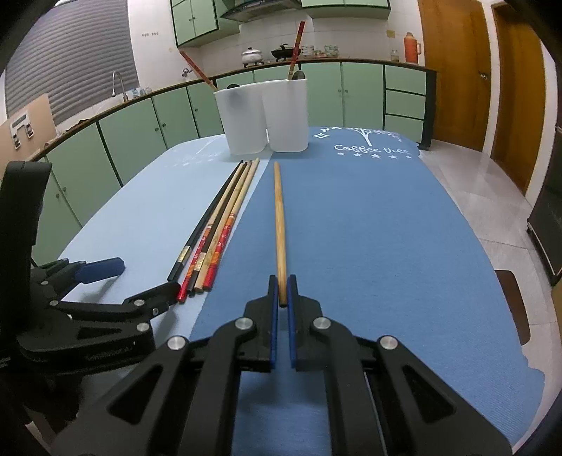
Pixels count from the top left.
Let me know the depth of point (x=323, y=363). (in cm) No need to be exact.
6
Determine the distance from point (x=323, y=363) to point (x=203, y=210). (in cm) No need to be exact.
22
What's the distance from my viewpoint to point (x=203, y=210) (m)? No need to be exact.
0.24
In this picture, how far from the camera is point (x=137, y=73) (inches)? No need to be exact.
54
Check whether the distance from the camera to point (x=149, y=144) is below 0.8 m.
Nope
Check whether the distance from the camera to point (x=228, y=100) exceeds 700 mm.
Nope
